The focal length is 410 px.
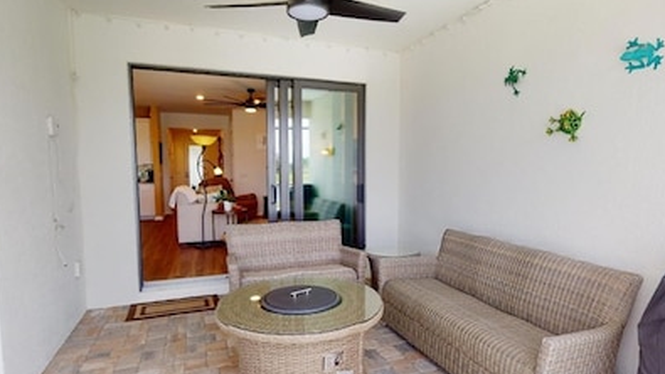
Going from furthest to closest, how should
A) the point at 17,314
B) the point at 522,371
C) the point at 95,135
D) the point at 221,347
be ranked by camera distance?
1. the point at 95,135
2. the point at 221,347
3. the point at 17,314
4. the point at 522,371

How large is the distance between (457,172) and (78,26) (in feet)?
12.0

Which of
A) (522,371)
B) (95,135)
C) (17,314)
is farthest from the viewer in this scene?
(95,135)

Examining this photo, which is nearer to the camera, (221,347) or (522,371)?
(522,371)

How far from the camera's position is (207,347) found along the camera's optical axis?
10.2 feet

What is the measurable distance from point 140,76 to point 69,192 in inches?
113

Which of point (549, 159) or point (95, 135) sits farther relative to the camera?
point (95, 135)

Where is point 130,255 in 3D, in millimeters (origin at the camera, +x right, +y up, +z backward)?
(-1940, -670, -4030)

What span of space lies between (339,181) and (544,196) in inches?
101

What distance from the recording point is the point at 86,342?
126 inches

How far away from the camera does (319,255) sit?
4.01m

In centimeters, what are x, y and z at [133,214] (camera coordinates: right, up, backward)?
(-190, -28, -403)

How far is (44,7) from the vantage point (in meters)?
3.14

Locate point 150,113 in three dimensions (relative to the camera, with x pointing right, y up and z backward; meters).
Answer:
(-4.12, 1.66, -9.64)

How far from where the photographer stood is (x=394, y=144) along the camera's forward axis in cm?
493

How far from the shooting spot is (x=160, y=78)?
19.4ft

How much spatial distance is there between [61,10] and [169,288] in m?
2.65

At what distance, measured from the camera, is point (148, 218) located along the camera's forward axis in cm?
990

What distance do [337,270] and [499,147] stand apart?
5.67ft

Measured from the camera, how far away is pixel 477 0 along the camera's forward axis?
330 centimetres

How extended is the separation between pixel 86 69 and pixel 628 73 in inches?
166

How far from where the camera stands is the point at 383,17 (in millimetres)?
2627

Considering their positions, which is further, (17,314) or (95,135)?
(95,135)
